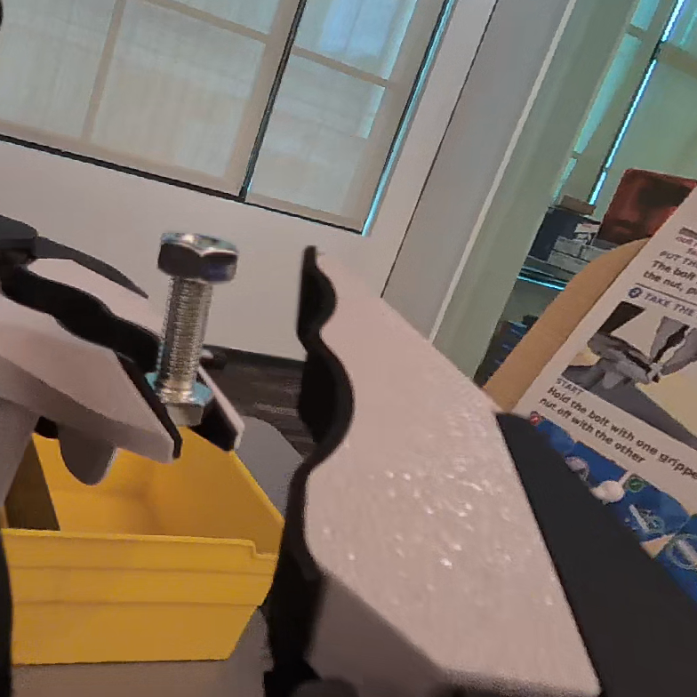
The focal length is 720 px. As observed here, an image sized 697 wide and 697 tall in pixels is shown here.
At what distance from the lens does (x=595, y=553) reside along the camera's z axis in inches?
3.29

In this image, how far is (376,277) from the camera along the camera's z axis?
3818 millimetres

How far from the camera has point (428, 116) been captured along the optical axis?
3609mm

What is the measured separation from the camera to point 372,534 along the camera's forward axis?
0.260 ft

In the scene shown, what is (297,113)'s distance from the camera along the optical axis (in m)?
3.293

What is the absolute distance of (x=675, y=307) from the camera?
439 millimetres

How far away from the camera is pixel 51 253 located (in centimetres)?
22.6

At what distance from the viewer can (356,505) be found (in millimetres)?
82
